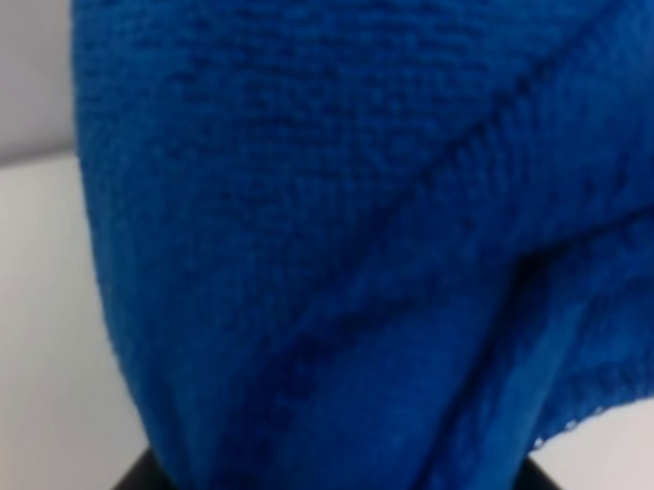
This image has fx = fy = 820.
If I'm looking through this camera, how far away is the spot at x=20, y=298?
That's 336 millimetres.
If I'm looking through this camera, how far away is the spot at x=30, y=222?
That's 342 millimetres.
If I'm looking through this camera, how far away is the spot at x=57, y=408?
That's 324 millimetres.
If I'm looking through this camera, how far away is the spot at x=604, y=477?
That's 290 millimetres.
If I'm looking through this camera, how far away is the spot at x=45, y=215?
That's 342 millimetres.
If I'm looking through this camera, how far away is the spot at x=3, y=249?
That's 342 millimetres.
